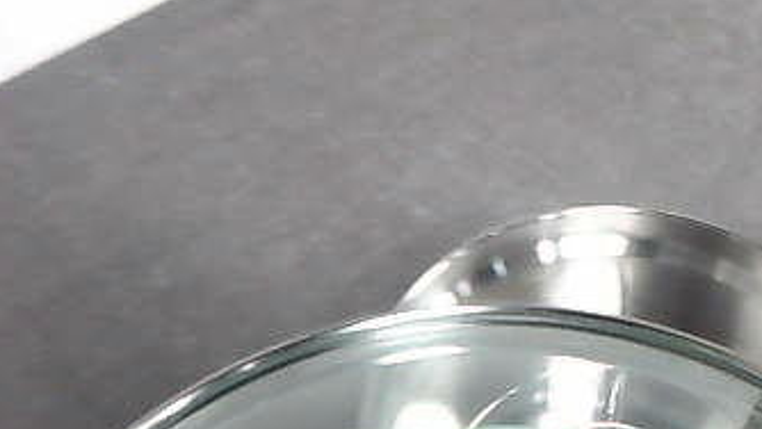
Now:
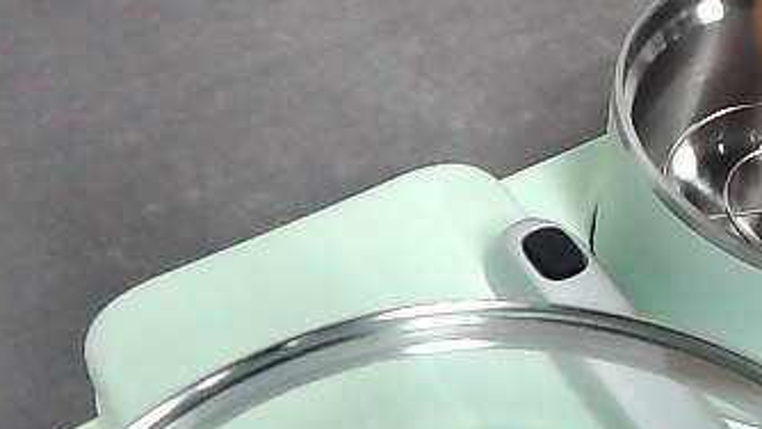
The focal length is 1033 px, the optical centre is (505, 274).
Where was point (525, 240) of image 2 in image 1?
out of view
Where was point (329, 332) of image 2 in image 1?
moved
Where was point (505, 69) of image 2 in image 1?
[269, 291]
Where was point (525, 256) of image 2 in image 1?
out of view
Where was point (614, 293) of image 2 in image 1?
out of view
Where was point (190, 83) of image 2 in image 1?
out of view
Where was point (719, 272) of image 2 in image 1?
out of view
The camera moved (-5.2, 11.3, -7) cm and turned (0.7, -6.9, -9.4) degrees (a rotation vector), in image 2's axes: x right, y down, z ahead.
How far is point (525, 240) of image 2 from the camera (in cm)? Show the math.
In image 1: out of view, so can't triangulate
Estimated depth ~ 34.2 cm
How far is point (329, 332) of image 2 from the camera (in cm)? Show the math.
In image 1: it moved, so can't triangulate
Estimated depth ~ 18.9 cm
